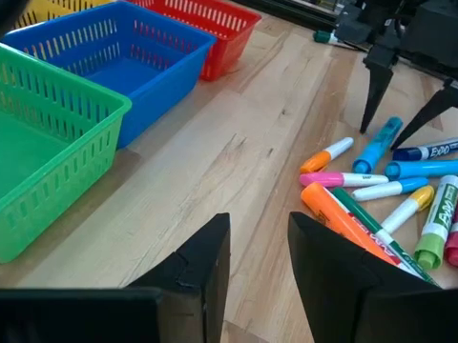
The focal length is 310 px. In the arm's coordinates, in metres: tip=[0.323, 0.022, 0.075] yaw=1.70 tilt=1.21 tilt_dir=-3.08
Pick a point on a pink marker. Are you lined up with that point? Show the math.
Pink marker: at (330, 179)
Spot straight below the gripper: (224, 329)
Error right in the picture ~ 0.083 m
Error up in the picture ~ 0.120 m
Picture right, in the arm's axes = (cos(yaw), sin(yaw)) = (cos(1.70), sin(1.70)) = (-0.129, 0.992)
Picture up, in the arm's axes = (-sin(yaw), cos(yaw)) = (-0.992, -0.129)
Move = error right * picture right + error up * picture up = 0.083 * (-0.129, 0.992) + 0.120 * (-0.992, -0.129) = (-0.130, 0.067) m
Target = tip + move = (0.323, 0.022) + (-0.130, 0.067) = (0.193, 0.089) m
Length of the move = sqrt((-0.130)**2 + 0.067**2) = 0.146 m
Lined up (within 0.02 m)? 0.146 >= 0.02, so no
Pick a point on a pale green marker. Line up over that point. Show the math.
Pale green marker: at (434, 234)
Spot straight below the gripper: (224, 329)
Error right in the picture ~ 0.152 m
Error up in the picture ~ 0.071 m
Picture right, in the arm's axes = (cos(yaw), sin(yaw)) = (cos(1.70), sin(1.70)) = (-0.129, 0.992)
Picture up, in the arm's axes = (-sin(yaw), cos(yaw)) = (-0.992, -0.129)
Move = error right * picture right + error up * picture up = 0.152 * (-0.129, 0.992) + 0.071 * (-0.992, -0.129) = (-0.090, 0.142) m
Target = tip + move = (0.323, 0.022) + (-0.090, 0.142) = (0.233, 0.164) m
Length of the move = sqrt((-0.090)**2 + 0.142**2) = 0.168 m
Already lined up (within 0.02 m)? 0.168 >= 0.02, so no
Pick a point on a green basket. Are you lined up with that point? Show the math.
Green basket: at (25, 122)
Spot straight below the gripper: (224, 329)
Error right in the picture ~ -0.158 m
Error up in the picture ~ 0.128 m
Picture right, in the arm's axes = (cos(yaw), sin(yaw)) = (cos(1.70), sin(1.70)) = (-0.129, 0.992)
Picture up, in the arm's axes = (-sin(yaw), cos(yaw)) = (-0.992, -0.129)
Move = error right * picture right + error up * picture up = -0.158 * (-0.129, 0.992) + 0.128 * (-0.992, -0.129) = (-0.107, -0.173) m
Target = tip + move = (0.323, 0.022) + (-0.107, -0.173) = (0.216, -0.151) m
Length of the move = sqrt((-0.107)**2 + (-0.173)**2) = 0.203 m
Lined up (within 0.02 m)? 0.203 >= 0.02, so no
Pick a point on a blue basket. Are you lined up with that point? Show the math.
Blue basket: at (115, 43)
Spot straight below the gripper: (224, 329)
Error right in the picture ~ -0.129 m
Error up in the picture ~ 0.266 m
Picture right, in the arm's axes = (cos(yaw), sin(yaw)) = (cos(1.70), sin(1.70)) = (-0.129, 0.992)
Picture up, in the arm's axes = (-sin(yaw), cos(yaw)) = (-0.992, -0.129)
Move = error right * picture right + error up * picture up = -0.129 * (-0.129, 0.992) + 0.266 * (-0.992, -0.129) = (-0.247, -0.162) m
Target = tip + move = (0.323, 0.022) + (-0.247, -0.162) = (0.076, -0.140) m
Length of the move = sqrt((-0.247)**2 + (-0.162)**2) = 0.295 m
Lined up (within 0.02 m)? 0.295 >= 0.02, so no
